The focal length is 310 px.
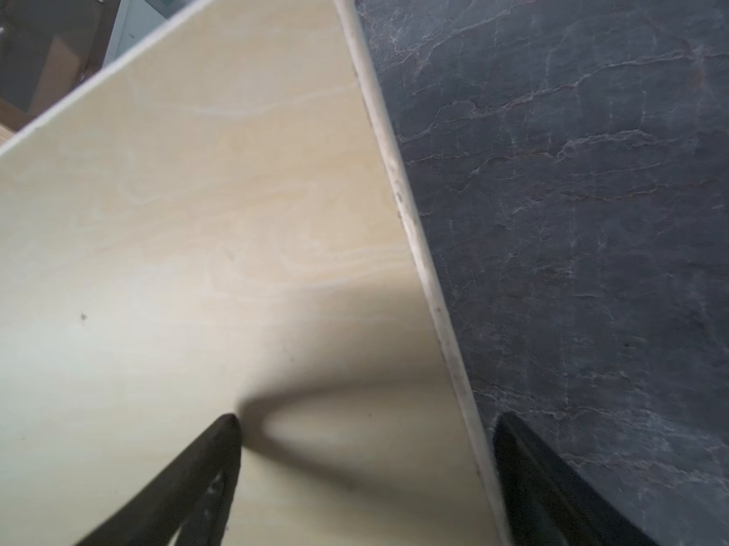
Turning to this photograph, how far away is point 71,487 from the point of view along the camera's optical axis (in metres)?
0.129

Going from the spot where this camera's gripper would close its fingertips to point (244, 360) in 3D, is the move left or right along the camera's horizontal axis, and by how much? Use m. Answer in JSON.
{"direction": "left", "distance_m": 0.038}

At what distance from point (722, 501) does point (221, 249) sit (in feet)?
0.676

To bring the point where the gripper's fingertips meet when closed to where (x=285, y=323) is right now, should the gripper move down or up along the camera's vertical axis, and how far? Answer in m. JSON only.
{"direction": "up", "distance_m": 0.035}

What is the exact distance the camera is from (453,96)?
0.239 m

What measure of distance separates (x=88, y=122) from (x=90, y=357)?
0.074m

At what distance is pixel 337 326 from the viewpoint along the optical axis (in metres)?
0.083

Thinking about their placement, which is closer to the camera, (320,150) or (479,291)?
(320,150)

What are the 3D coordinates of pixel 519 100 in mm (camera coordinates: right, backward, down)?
(106, -205, -110)

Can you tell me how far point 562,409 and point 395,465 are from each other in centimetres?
11.7

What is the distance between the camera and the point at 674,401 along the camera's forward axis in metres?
0.134

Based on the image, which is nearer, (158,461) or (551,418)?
(158,461)

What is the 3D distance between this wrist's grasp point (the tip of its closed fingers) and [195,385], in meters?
0.058

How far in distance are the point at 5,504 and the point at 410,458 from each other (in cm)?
19.6

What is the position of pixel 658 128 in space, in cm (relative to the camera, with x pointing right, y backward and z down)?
(15.4, -15.5, -7.0)

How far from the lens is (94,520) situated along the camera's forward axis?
130 mm

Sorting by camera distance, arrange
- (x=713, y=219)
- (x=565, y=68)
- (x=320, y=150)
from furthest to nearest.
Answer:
1. (x=565, y=68)
2. (x=713, y=219)
3. (x=320, y=150)

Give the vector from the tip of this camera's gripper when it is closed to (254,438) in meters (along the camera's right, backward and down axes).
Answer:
(-0.037, -0.002, 0.000)

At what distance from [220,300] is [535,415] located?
0.164 m

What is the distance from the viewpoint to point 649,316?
0.144 metres

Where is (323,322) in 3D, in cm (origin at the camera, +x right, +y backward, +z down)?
(-1.1, -8.4, 1.2)

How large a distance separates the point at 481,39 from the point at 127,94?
25.1cm

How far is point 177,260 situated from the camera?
0.092 metres

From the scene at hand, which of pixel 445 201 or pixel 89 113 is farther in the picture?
pixel 445 201

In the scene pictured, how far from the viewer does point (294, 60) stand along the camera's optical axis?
0.071m

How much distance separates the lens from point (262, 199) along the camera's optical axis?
8.0cm

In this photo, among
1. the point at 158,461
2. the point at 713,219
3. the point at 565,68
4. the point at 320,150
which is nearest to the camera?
the point at 320,150
